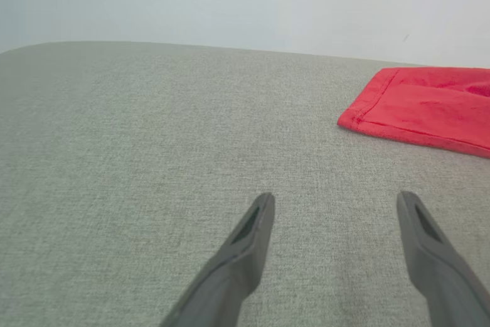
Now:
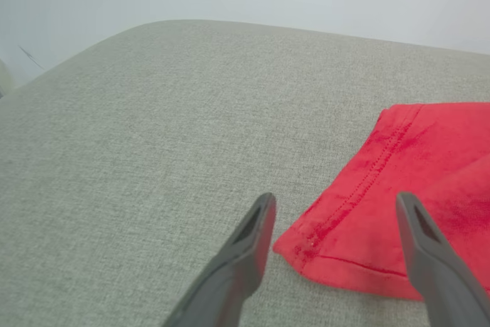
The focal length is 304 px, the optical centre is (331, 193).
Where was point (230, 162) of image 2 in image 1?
[95, 172]
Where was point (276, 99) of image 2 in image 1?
[146, 111]
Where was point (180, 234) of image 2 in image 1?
[42, 243]
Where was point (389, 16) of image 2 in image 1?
[275, 29]
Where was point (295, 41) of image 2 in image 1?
[172, 56]
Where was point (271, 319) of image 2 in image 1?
[134, 302]
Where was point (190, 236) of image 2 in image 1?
[53, 243]
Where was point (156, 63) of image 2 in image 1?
[21, 87]
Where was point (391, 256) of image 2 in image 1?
hidden
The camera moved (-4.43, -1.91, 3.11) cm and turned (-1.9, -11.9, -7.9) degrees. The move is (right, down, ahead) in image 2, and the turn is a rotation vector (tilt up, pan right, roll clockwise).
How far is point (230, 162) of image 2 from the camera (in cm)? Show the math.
In image 1: (95, 172)
Lens distortion: too large to triangulate
Depth by eye ≈ 18.9 cm
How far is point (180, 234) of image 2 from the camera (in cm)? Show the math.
In image 1: (42, 243)
Lens distortion: too large to triangulate
Depth by eye ≈ 15.6 cm
